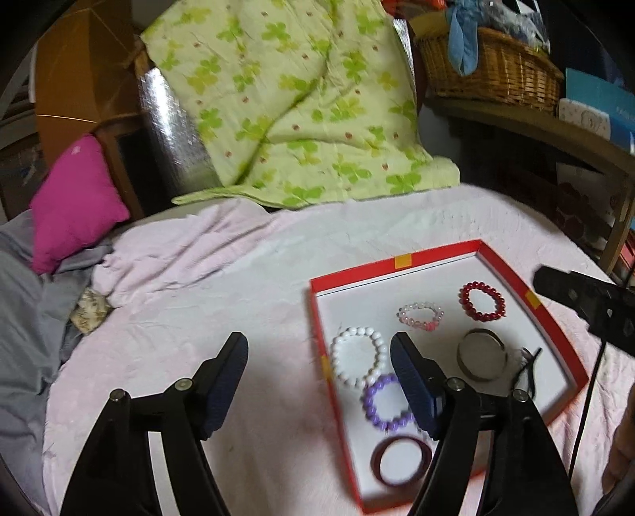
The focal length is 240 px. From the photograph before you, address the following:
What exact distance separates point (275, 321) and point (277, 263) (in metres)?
0.131

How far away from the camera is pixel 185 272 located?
426 millimetres

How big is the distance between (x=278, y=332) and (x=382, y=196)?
0.415 meters

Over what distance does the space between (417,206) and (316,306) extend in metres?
0.352

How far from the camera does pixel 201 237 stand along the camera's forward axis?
43.1cm

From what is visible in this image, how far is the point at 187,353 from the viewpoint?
279mm

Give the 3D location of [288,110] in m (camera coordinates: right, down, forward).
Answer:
(-0.091, -0.510, 0.639)

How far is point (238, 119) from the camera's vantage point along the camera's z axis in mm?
617

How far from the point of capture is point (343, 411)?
0.193 meters

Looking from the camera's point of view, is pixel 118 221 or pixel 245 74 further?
pixel 245 74

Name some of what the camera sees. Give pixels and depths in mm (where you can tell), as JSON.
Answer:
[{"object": "metal bangle", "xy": [482, 359]}, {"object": "red-rimmed box lid", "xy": [433, 256], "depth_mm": 310}, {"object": "dark red bangle", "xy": [401, 461]}, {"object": "green clover quilt", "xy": [294, 103], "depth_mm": 635}, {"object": "wicker basket", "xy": [492, 72]}, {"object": "pink cover", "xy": [199, 318], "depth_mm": 334}]

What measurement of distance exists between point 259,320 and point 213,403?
242 mm

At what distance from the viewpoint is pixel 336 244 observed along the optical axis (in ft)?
1.357

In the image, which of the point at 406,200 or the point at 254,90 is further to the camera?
the point at 254,90

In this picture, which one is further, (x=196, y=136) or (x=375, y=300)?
(x=196, y=136)

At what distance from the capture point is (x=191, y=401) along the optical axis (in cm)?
6.6

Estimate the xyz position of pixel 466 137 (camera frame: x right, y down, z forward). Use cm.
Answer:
(64.0, -57.7, 77.8)

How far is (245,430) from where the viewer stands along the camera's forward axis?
196mm
